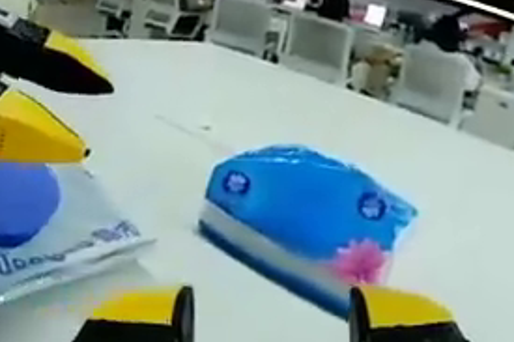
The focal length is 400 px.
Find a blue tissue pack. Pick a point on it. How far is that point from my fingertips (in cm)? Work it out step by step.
Where the fingertips would meet: pixel (297, 277), depth ≈ 12.8 cm
Blue tissue pack: pixel (296, 213), depth ≈ 24.4 cm
Ahead = object depth − fingertip depth = 24.4 − 12.8 = 11.6 cm
Right of the fingertips ≈ 0.9 cm
Down from the fingertips ≈ 0.7 cm
Total distance = √(ahead² + right² + down²) = √(11.6² + 0.9² + 0.7²) = 11.7 cm
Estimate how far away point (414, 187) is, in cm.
45.4
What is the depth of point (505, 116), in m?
2.75
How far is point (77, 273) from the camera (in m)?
0.18
